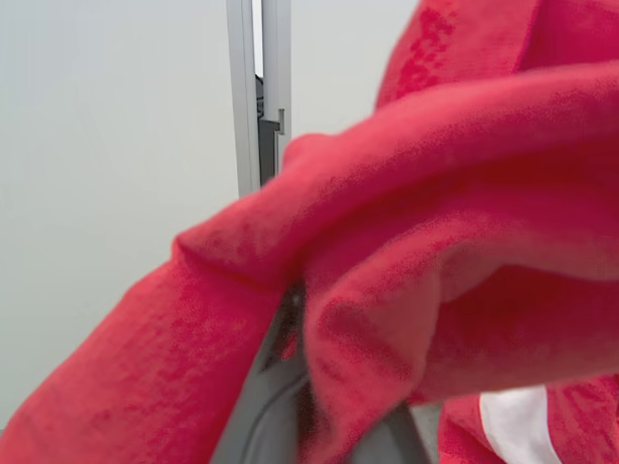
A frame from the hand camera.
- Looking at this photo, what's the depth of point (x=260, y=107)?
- Around 67 cm
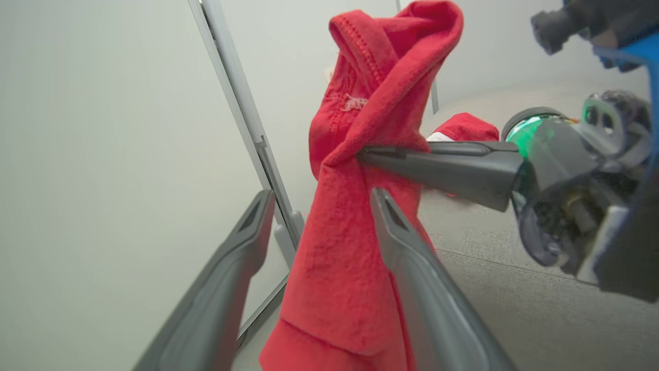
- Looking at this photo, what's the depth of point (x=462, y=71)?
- Around 125 cm
